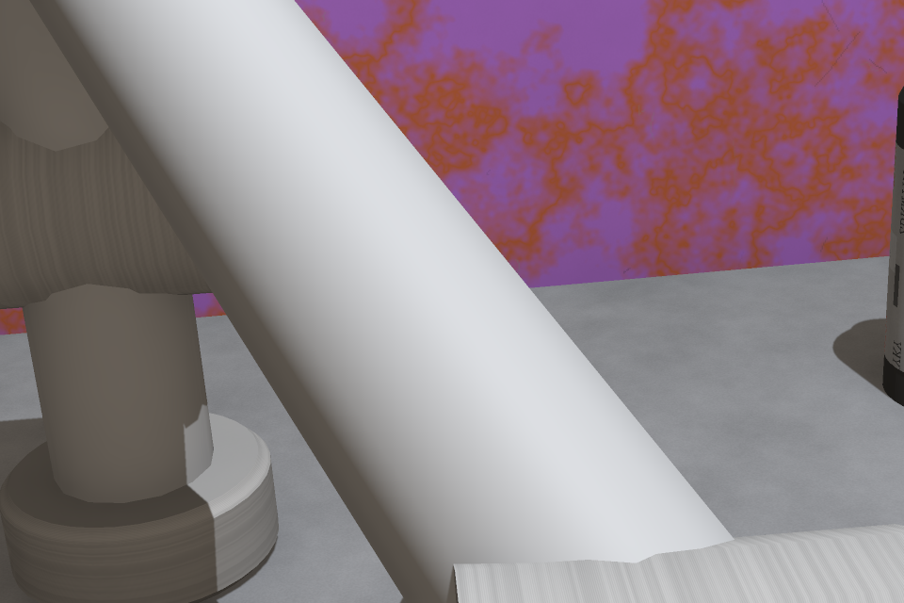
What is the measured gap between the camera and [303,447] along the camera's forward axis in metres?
0.58

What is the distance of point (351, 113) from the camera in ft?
0.99

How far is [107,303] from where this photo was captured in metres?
0.45

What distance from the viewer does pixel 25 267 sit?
0.44m

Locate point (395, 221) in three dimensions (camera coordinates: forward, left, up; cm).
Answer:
(28.0, 1.1, 1.6)

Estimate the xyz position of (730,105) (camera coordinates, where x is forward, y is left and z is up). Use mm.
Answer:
(706, -138, 97)

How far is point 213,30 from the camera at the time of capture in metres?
0.32

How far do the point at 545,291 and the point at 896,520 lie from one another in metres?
0.26

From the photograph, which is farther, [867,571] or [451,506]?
[451,506]

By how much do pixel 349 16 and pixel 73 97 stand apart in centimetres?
26.7

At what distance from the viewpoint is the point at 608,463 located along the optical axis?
24.5 cm

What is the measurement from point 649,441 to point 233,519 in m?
0.25

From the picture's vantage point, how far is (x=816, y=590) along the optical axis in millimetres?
220

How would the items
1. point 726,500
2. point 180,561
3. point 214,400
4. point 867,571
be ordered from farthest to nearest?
point 214,400, point 726,500, point 180,561, point 867,571

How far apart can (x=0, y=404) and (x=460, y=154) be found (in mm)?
246

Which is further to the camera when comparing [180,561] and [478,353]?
[180,561]

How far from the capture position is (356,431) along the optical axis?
26.3cm

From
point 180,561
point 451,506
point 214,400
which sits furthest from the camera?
point 214,400

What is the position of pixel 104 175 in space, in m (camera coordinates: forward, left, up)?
(0.430, 0.104, 0.038)

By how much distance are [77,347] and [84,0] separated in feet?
0.49

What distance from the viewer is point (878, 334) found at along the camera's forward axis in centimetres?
65.1
